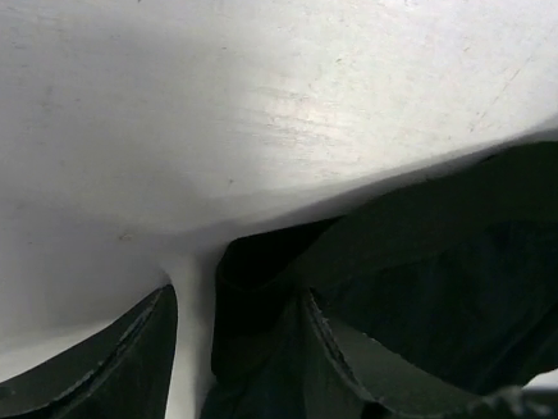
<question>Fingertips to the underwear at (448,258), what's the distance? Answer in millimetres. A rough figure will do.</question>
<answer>I estimate 100 millimetres.</answer>
